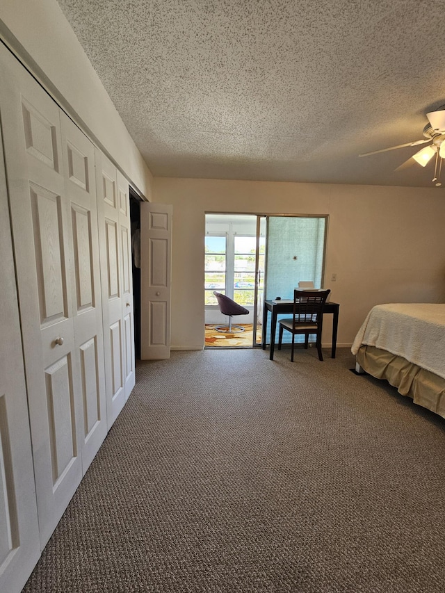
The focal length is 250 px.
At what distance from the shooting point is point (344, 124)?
2100 millimetres

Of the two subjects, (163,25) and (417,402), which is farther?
(417,402)

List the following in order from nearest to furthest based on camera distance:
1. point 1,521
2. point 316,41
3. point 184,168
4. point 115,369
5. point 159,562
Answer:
1. point 1,521
2. point 159,562
3. point 316,41
4. point 115,369
5. point 184,168

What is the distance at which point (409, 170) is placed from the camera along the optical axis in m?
3.08

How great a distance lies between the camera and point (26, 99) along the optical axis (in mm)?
957

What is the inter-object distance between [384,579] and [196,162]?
344cm

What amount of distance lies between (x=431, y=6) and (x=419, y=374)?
7.70 feet

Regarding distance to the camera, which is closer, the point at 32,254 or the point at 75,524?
the point at 32,254

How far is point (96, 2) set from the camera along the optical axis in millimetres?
1128

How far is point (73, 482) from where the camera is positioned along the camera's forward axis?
1.33 meters

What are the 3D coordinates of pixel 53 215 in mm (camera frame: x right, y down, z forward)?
(-748, -361, 1127)

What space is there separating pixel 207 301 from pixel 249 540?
4.43 metres

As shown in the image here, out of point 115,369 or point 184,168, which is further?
point 184,168

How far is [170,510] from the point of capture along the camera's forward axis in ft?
4.19

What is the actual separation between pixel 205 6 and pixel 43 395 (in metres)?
1.84

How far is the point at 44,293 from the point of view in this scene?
42.1 inches

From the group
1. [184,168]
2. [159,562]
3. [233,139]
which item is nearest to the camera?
[159,562]

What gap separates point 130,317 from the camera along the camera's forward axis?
239 centimetres

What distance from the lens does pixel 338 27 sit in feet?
3.99

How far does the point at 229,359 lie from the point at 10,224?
281cm

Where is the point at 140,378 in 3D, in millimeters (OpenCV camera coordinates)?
(-882, 879, 2721)

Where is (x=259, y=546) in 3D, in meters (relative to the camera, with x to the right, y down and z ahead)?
(0.16, 1.10, 1.12)

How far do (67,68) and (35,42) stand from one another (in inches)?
10.6
